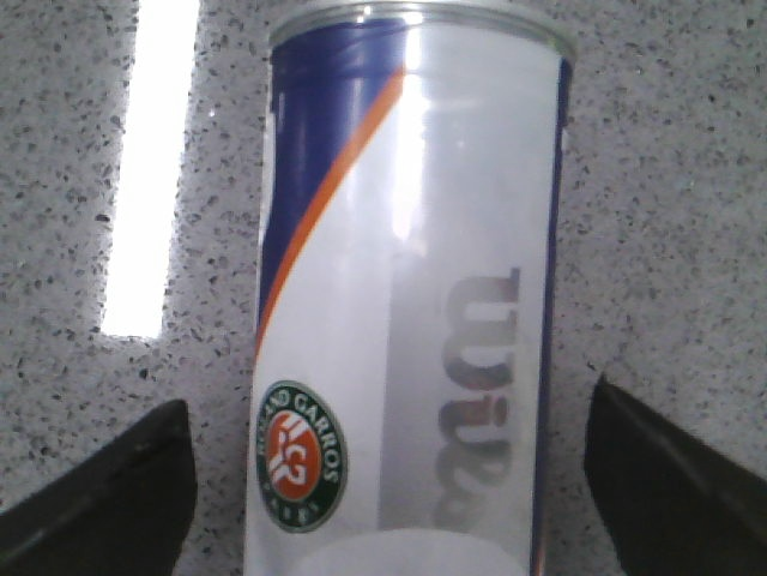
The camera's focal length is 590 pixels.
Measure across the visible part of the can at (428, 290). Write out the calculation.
Physical size: about 5.2 cm
Edges: (259, 282), (551, 297)
Apparent size = sqrt((551 - 259)^2 + (297 - 282)^2) = 292 px
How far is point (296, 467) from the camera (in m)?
0.10
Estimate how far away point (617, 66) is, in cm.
19.9
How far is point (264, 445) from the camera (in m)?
0.10
